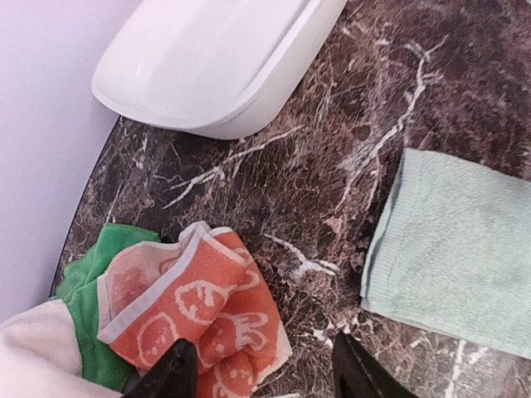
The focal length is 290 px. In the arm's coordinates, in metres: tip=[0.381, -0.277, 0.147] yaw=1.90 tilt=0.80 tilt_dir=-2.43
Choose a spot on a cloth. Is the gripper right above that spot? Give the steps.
Cloth: pixel (446, 271)
Spot straight below the gripper: (324, 314)
Error right in the picture ≈ 0.094 m
Error up in the picture ≈ 0.025 m
Picture right, in the arm's axes = (cos(yaw), sin(yaw)) = (cos(1.90), sin(1.90)) = (-0.323, 0.946)
Picture up, in the arm's axes = (-sin(yaw), cos(yaw)) = (-0.946, -0.323)
Move = error right × picture right + error up × picture up = 0.094 × (-0.323, 0.946) + 0.025 × (-0.946, -0.323) = (-0.054, 0.081) m
Goal = tip + move = (0.381, -0.277) + (-0.054, 0.081) = (0.327, -0.196) m
Distance to move = √((-0.054)² + 0.081²) = 0.097 m
Lined up (within 0.02 m)? 0.097 ≥ 0.02, so no
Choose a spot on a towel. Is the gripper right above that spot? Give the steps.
Towel: pixel (39, 351)
Spot straight below the gripper: (324, 314)
Error right in the picture ≈ -0.212 m
Error up in the picture ≈ -0.048 m
Picture right, in the arm's axes = (cos(yaw), sin(yaw)) = (cos(1.90), sin(1.90)) = (-0.323, 0.946)
Picture up, in the arm's axes = (-sin(yaw), cos(yaw)) = (-0.946, -0.323)
Move = error right × picture right + error up × picture up = -0.212 × (-0.323, 0.946) + (-0.048) × (-0.946, -0.323) = (0.114, -0.185) m
Goal = tip + move = (0.381, -0.277) + (0.114, -0.185) = (0.495, -0.462) m
Distance to move = √(0.114² + (-0.185)²) = 0.217 m
Lined up (within 0.02 m)? 0.217 ≥ 0.02, so no
